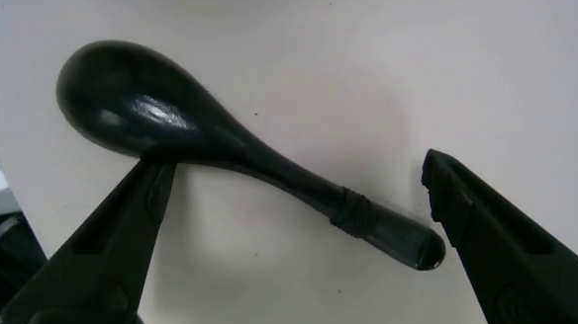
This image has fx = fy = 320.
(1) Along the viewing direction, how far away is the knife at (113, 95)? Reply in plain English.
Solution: I'd need a view that shows the knife, and this one doesn't.
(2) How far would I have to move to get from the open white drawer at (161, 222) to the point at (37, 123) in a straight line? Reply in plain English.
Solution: There isn't an open white drawer in this view.
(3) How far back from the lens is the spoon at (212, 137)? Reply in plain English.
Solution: Looks like 9.6 cm.
